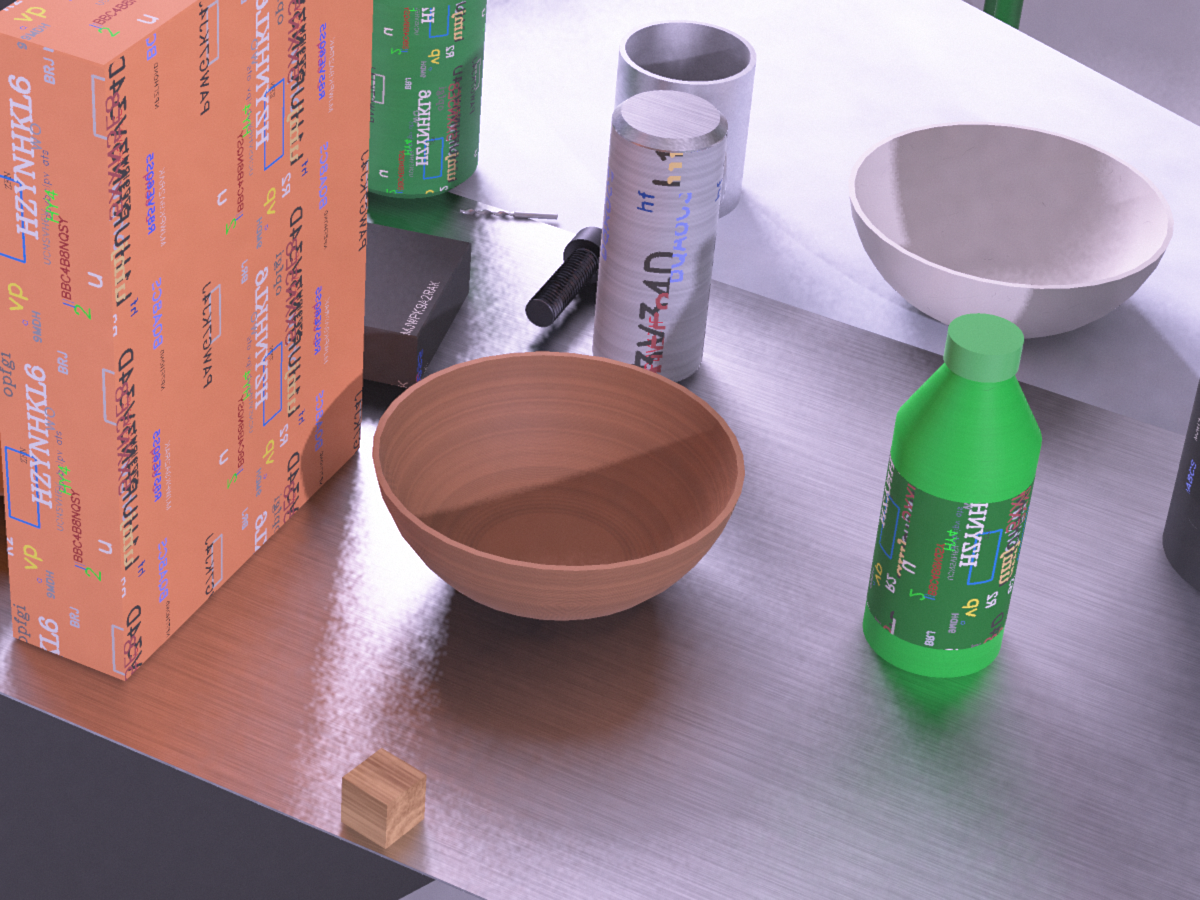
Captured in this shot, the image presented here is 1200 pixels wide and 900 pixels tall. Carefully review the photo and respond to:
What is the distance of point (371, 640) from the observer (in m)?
1.16

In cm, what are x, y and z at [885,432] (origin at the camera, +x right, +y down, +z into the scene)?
(13.3, -0.8, 131.3)

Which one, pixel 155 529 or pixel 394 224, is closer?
pixel 155 529

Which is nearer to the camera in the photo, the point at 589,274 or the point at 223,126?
the point at 223,126

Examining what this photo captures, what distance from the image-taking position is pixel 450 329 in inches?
53.46

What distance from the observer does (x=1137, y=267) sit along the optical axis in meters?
1.34

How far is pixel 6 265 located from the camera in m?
1.04

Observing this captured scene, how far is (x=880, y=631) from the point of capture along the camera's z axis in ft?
3.85

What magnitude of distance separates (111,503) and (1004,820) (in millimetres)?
368

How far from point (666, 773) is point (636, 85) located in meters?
0.44

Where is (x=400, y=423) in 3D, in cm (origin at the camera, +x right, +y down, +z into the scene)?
(-8.5, -1.1, 120.4)

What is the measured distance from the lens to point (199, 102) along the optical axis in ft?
3.40

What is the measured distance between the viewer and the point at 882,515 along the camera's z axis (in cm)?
115.4

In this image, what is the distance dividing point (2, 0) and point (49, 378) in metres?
0.52

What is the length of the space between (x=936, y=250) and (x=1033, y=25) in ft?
6.99

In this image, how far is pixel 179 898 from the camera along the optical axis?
6.559ft

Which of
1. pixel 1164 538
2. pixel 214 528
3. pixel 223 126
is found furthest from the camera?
pixel 1164 538
